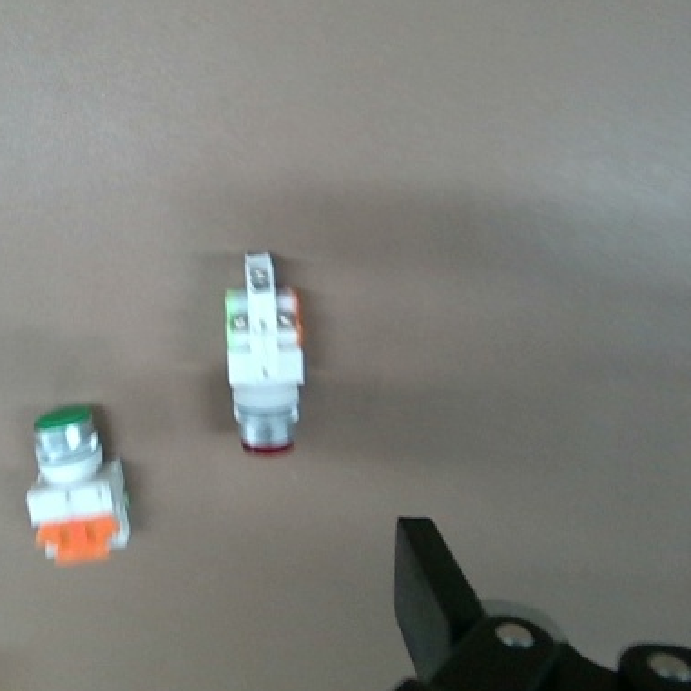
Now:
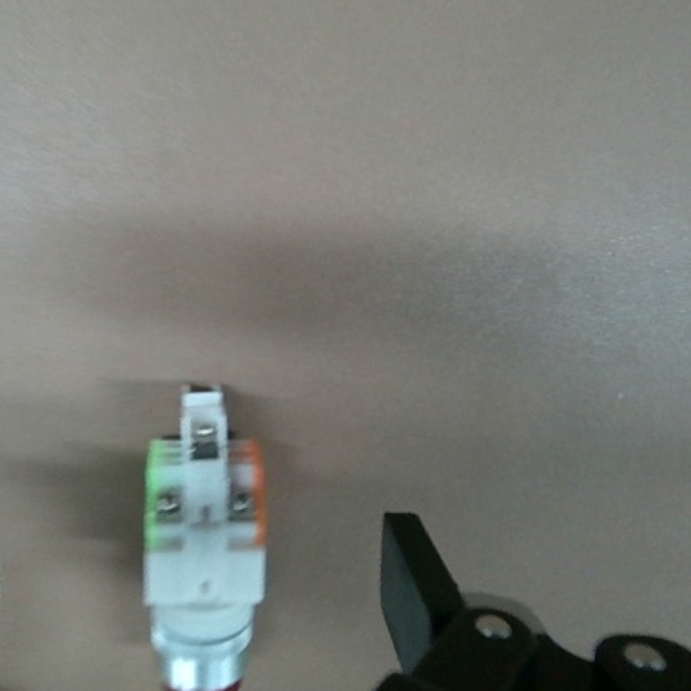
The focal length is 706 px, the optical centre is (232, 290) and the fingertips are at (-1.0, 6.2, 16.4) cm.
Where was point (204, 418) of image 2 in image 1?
[259, 267]
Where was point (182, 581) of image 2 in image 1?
[251, 369]
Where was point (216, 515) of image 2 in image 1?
[270, 328]
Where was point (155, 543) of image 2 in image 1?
[232, 346]
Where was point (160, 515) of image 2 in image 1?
[235, 329]
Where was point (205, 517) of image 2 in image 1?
[263, 329]
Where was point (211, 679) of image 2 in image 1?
[273, 436]
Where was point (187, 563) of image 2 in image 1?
[253, 358]
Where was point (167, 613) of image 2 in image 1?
[243, 392]
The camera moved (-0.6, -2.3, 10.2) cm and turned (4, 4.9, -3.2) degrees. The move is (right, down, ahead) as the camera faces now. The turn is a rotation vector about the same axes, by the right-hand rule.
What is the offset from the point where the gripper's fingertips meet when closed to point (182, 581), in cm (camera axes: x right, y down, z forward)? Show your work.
Match in image 1: (251, 369)
Lens distortion: small
Without the rotation = (251, 369) rotated by (-4, -4.9, 3.2) degrees = (185, 419)
Disparity in y = 419 − 581 = -162 px
Pixels from centre = 419 − 290 = 129 px
Depth = (focal length × move down − pixels from centre × move ahead) / disparity = (706 × (-2.3) − 129 × 10.2) / (-162) = (-1623.8 − 1315.8) / (-162) = -2939.6 / (-162) = 18.1 cm
Right of the camera = (x − centre x) × depth / focal length = (182 − 232) × 18.1 / 706 = -1.3 cm
Down from the camera = (y − centre y) × depth / focal length = (581 − 290) × 18.1 / 706 = 7.5 cm
Offset = (right, down, depth) − fingertips = (-1.3, 7.5, 18.1) − (-1.0, 6.2, 16.4) = (-0.3, 1.3, 1.7) cm
Between the fingers? no
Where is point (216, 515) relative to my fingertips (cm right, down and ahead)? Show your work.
Match in image 1: (270, 328)
Lens distortion: small
Without the rotation = (270, 328) rotated by (-4, -4.9, 3.2) degrees = (206, 378)
Disparity in y = 378 − 515 = -137 px
Pixels from centre = 378 − 290 = 88 px
Depth = (focal length × move down − pixels from centre × move ahead) / disparity = (706 × (-2.3) − 88 × 10.2) / (-137) = (-1623.8 − 897.6) / (-137) = -2521.4 / (-137) = 18.4 cm
Right of the camera = (x − centre x) × depth / focal length = (216 − 232) × 18.4 / 706 = -0.4 cm
Down from the camera = (y − centre y) × depth / focal length = (515 − 290) × 18.4 / 706 = 5.9 cm
Offset = (right, down, depth) − fingertips = (-0.4, 5.9, 18.4) − (-1.0, 6.2, 16.4) = (0.6, -0.3, 2.0) cm
Between the fingers? no
